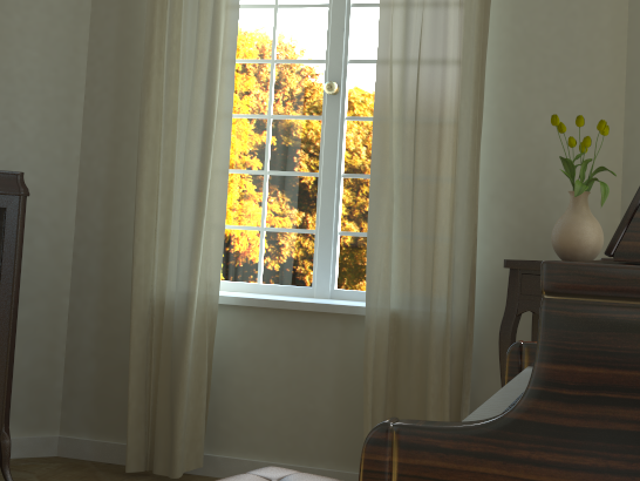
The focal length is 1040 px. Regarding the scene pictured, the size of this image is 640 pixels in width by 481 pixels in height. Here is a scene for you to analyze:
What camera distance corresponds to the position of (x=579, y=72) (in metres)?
4.55

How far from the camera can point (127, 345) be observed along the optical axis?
5.24 meters

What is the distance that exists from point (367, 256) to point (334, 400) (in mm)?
722

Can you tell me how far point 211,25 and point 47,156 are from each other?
112 cm

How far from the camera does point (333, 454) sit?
16.1ft

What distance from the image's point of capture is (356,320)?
487 cm

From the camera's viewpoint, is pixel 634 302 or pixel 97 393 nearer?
pixel 634 302

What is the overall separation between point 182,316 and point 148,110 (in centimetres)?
99

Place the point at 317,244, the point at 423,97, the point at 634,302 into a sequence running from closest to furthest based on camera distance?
the point at 634,302
the point at 423,97
the point at 317,244

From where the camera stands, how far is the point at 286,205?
5.32m

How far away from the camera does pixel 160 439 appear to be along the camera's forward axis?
4.95 metres

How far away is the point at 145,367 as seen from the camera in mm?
5000

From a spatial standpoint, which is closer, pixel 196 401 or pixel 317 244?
pixel 196 401

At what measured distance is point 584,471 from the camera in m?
1.43

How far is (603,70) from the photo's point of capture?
14.8 ft

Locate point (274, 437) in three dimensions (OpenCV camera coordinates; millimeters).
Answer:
(-211, 921, 4985)

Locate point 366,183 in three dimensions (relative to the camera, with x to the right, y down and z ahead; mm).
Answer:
(232, -285, 5190)

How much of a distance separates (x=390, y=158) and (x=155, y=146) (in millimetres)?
1171

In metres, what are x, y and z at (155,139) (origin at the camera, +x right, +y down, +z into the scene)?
(-0.79, -0.49, 5.01)

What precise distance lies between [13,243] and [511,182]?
224 cm

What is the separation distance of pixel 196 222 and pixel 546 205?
1597mm

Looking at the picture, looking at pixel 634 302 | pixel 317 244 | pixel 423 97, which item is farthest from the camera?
pixel 317 244

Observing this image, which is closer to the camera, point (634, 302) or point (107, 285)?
point (634, 302)
